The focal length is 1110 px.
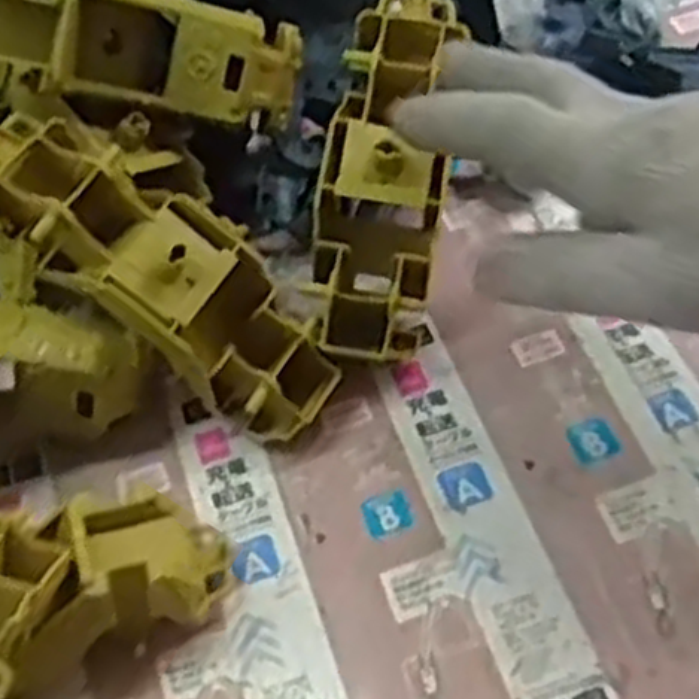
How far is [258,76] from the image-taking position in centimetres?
52.7

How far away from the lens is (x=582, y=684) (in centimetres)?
41.9

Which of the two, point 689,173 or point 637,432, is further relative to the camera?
point 637,432

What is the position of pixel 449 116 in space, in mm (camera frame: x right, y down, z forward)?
(38, -88, 419)

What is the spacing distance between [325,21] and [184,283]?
17.4cm

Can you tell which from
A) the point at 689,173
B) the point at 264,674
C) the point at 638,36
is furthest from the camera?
the point at 638,36

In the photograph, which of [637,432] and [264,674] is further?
[637,432]

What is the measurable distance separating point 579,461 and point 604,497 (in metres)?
0.02

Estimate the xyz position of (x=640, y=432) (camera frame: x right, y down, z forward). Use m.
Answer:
(0.127, 0.036, 0.480)

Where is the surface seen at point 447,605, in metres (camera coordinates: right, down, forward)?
(0.040, 0.103, 0.444)

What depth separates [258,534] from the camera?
475mm

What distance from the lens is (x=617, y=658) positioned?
0.42 m

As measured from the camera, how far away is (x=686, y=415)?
48.4cm

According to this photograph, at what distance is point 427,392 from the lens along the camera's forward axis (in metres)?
0.51

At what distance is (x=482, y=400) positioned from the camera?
505mm

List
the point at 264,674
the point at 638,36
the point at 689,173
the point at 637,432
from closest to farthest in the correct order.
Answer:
the point at 689,173 → the point at 264,674 → the point at 637,432 → the point at 638,36

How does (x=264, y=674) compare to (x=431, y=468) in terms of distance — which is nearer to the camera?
(x=264, y=674)

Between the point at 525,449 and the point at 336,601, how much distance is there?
0.11m

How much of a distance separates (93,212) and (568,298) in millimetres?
209

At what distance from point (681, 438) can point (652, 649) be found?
97 millimetres

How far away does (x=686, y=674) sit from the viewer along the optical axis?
1.370 feet

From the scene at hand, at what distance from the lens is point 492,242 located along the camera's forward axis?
55.7 centimetres

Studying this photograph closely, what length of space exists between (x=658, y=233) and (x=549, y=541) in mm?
147
